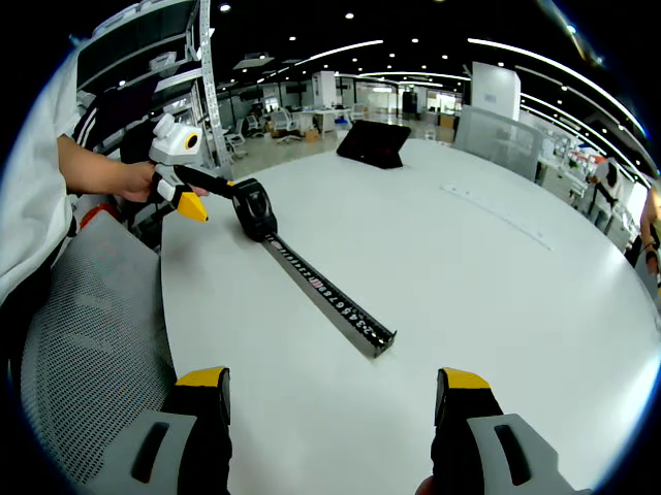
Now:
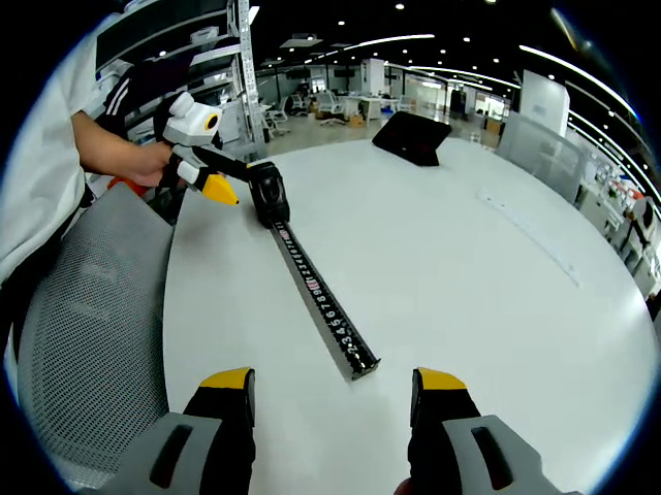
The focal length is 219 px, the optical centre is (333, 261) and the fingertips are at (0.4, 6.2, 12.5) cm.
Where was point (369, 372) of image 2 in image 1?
[388, 347]
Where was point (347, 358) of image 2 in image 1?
[366, 338]
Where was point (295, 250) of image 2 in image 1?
[291, 256]
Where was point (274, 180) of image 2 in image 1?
[260, 195]
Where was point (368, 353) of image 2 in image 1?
[383, 330]
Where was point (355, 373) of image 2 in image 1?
[378, 350]
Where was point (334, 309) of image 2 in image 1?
[342, 300]
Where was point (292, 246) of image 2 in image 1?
[287, 254]
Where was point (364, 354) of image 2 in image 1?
[379, 331]
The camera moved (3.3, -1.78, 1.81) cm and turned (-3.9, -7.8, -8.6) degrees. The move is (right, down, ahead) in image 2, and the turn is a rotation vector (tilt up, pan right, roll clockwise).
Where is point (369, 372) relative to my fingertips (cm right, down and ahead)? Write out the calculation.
Match in image 1: (388, 347)
Lens distortion: small
Corrected for the turn = (388, 347) rotated by (3.9, 7.8, 8.6) degrees = (406, 343)
Disparity in x = 406 - 369 = 37 px
Pixels from centre = 406 - 333 = 73 px
Depth = (focal length × move right - pixels from centre × move ahead) / disparity = (219 × 3.3 - 73 × 1.81) / 37 = (722.7 - 132.13) / 37 = 590.57 / 37 = 16.0 cm
Right of the camera ≈ 2.9 cm
Down from the camera ≈ 9.1 cm
From the fingertips = (right, down, depth) - fingertips = (2.9, 9.1, 16.0) - (0.4, 6.2, 12.5) = (2.5, 2.9, 3.5) cm
Between the fingers? no
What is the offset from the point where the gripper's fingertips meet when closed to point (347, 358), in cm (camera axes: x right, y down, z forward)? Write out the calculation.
Match in image 1: (366, 338)
Lens distortion: small
Corrected for the turn = (366, 338) rotated by (3.9, 7.8, 8.6) degrees = (385, 330)
Disparity in x = 385 - 347 = 38 px
Pixels from centre = 385 - 333 = 52 px
Depth = (focal length × move right - pixels from centre × move ahead) / disparity = (219 × 3.3 - 52 × 1.81) / 38 = (722.7 - 94.12) / 38 = 628.58 / 38 = 16.5 cm
Right of the camera ≈ 1.2 cm
Down from the camera ≈ 7.9 cm
From the fingertips = (right, down, depth) - fingertips = (1.2, 7.9, 16.5) - (0.4, 6.2, 12.5) = (0.8, 1.7, 4.0) cm
Between the fingers? no
